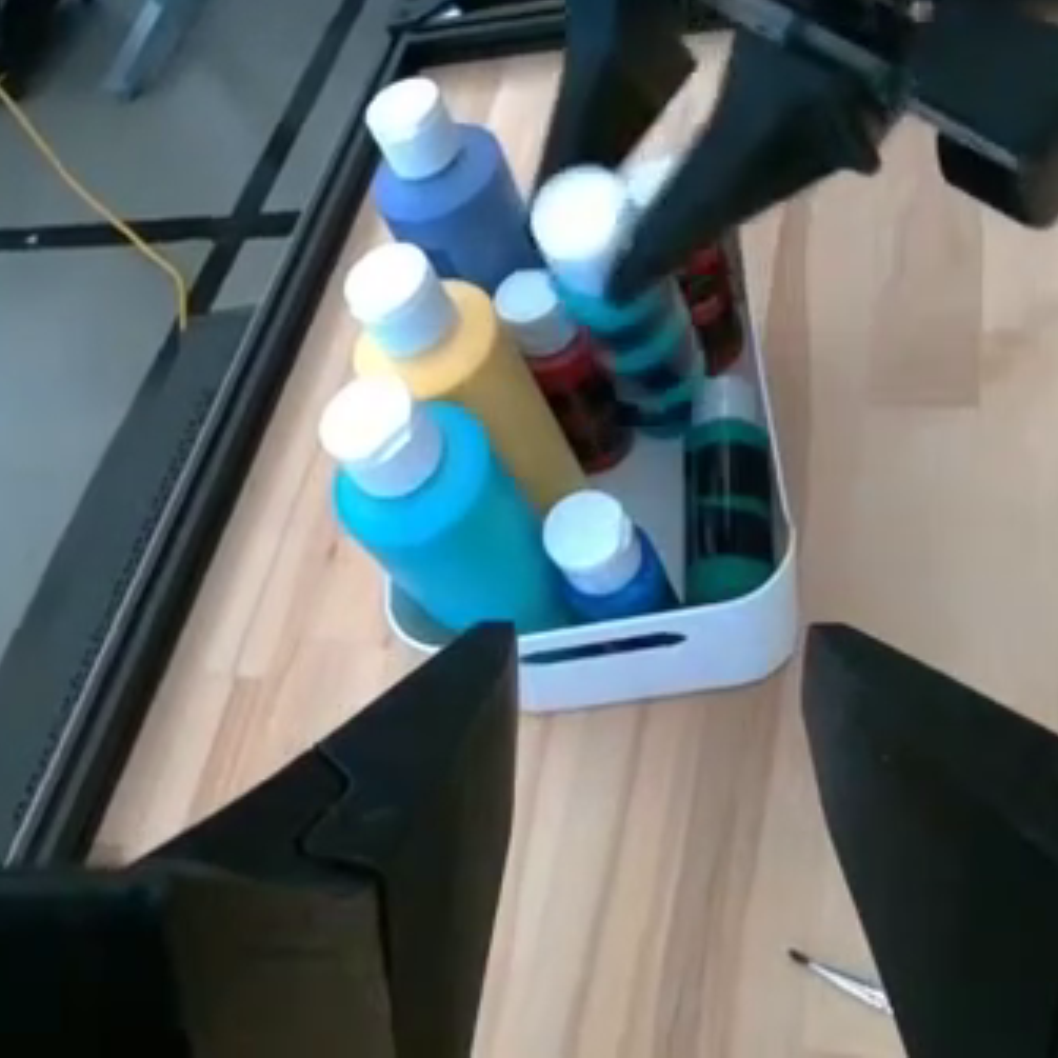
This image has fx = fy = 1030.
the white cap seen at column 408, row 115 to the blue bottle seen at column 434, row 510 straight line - 5.8in
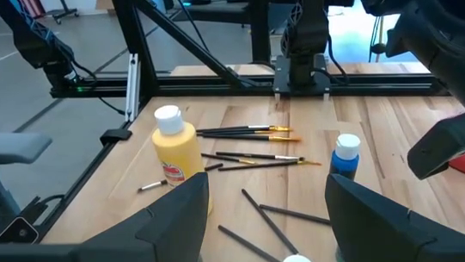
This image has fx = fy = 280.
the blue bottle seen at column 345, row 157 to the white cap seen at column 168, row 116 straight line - 8.5in
